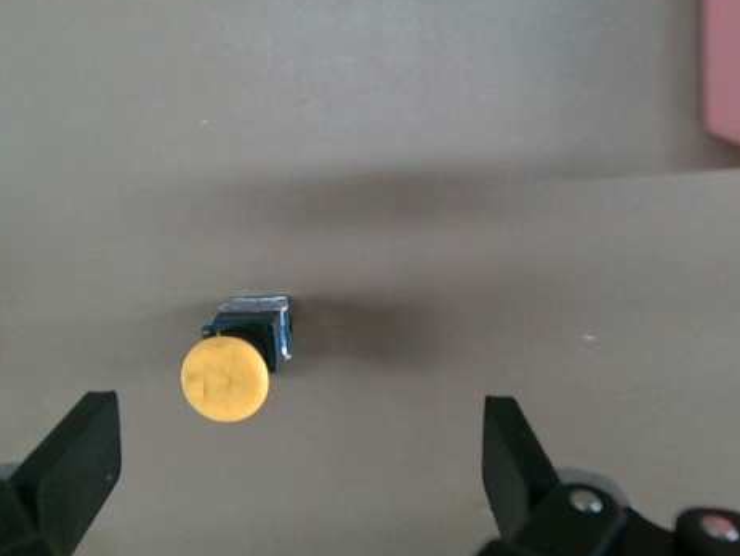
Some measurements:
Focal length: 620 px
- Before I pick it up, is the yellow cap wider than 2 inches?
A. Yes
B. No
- B
